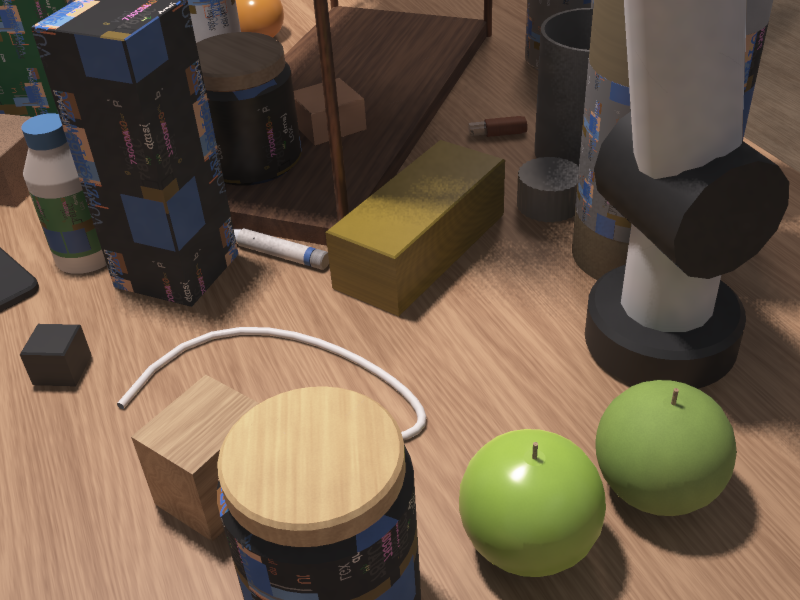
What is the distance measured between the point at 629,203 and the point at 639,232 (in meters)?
0.024

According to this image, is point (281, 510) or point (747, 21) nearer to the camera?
point (281, 510)

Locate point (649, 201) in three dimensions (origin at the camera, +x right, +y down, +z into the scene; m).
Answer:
(0.139, -0.055, 0.508)

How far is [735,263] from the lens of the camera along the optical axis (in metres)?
0.525

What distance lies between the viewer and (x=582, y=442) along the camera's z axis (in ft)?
1.797

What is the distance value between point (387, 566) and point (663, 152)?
0.260 metres

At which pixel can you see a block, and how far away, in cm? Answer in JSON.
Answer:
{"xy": [316, 111], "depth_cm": 78.1}

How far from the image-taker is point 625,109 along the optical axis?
57.3 cm

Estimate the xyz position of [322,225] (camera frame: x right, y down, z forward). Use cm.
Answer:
(-6.0, -5.7, 70.5)

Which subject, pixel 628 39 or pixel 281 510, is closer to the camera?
pixel 281 510

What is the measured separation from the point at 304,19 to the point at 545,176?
463 millimetres

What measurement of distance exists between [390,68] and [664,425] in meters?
0.549

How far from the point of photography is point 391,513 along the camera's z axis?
0.390 metres

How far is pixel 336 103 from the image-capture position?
0.626 meters

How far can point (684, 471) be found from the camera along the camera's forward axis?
462mm

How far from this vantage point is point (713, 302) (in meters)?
0.568

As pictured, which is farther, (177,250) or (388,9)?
(388,9)

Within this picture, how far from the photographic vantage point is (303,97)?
0.802 metres
